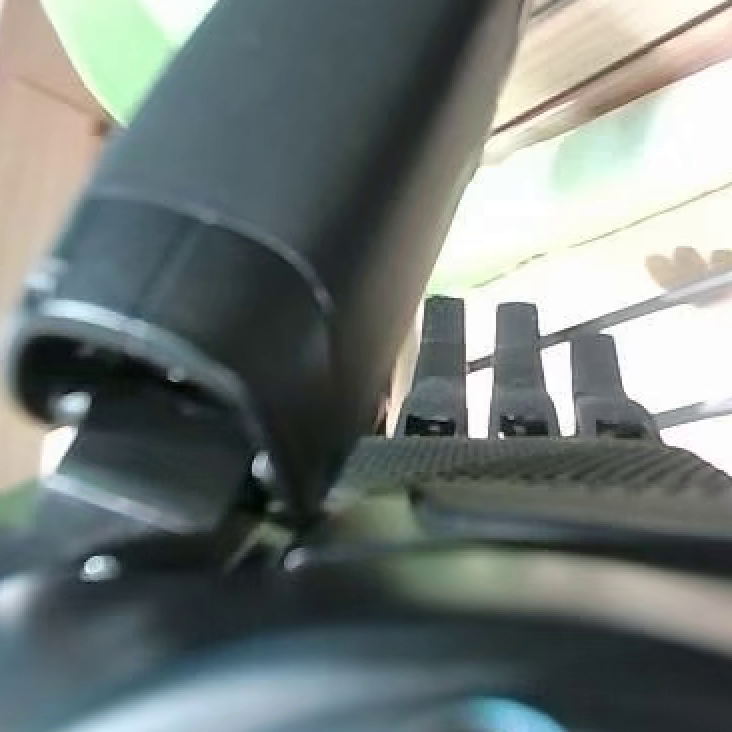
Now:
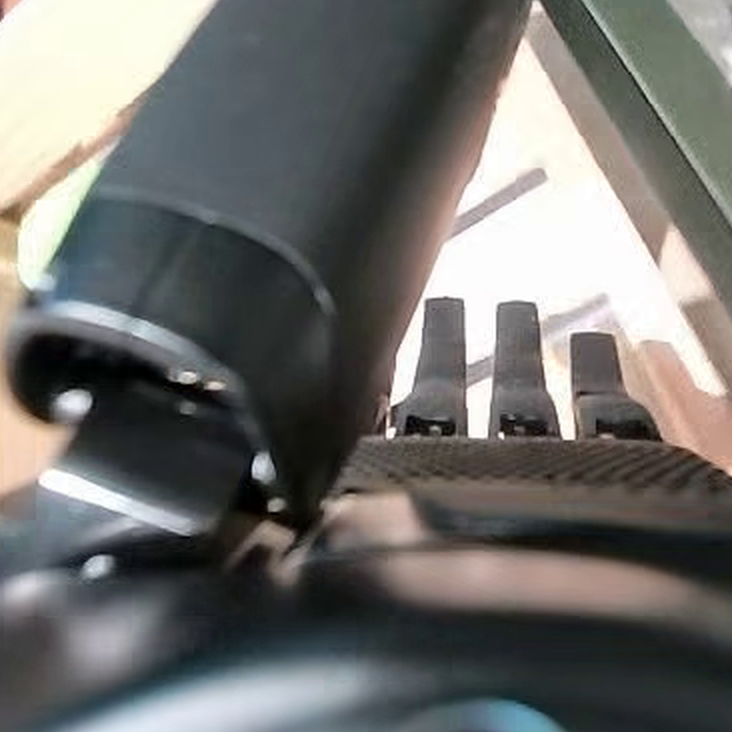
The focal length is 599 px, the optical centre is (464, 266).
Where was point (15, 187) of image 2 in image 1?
hidden
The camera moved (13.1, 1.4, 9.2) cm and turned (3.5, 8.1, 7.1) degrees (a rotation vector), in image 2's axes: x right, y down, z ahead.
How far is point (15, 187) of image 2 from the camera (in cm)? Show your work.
Match in image 1: hidden, so can't triangulate
Depth ≈ 36.0 cm
